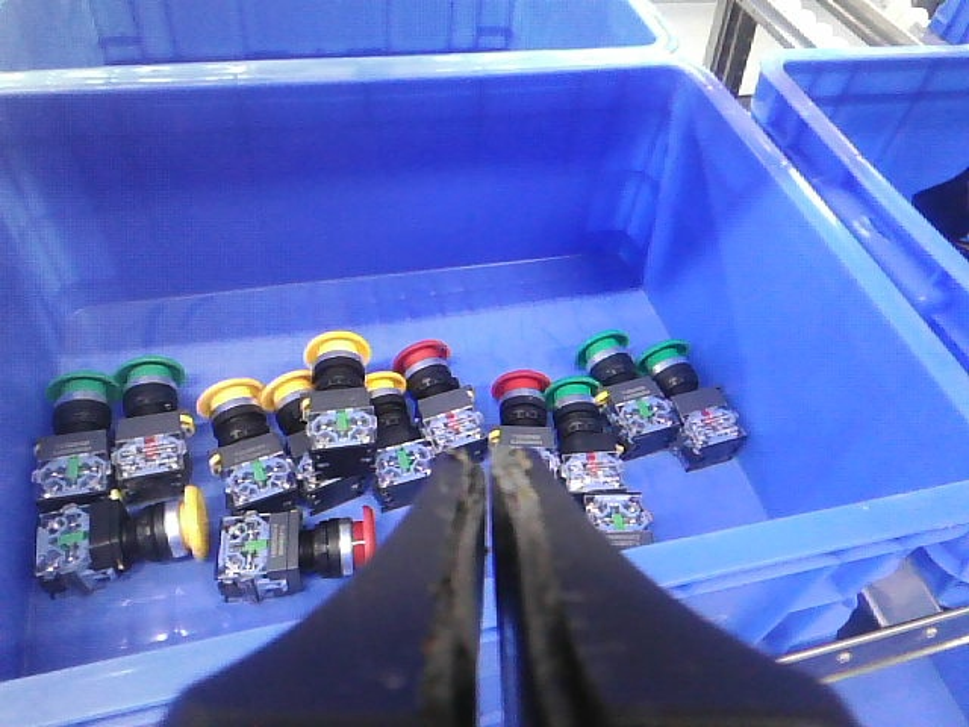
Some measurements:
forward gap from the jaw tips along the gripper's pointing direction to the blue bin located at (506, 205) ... 42.0cm
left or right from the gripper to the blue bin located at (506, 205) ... right
